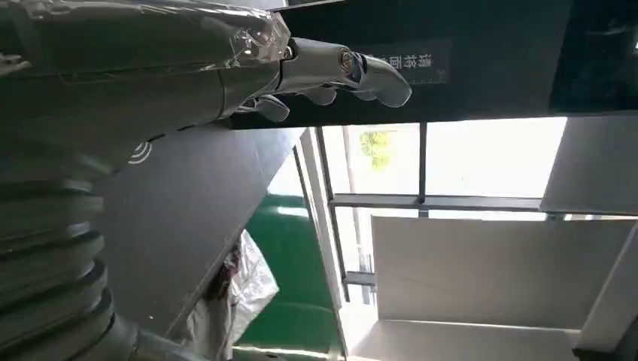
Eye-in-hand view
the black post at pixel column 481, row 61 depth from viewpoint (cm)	34.0
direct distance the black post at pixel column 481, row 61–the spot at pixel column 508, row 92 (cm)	4.6
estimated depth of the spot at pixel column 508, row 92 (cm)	35.0
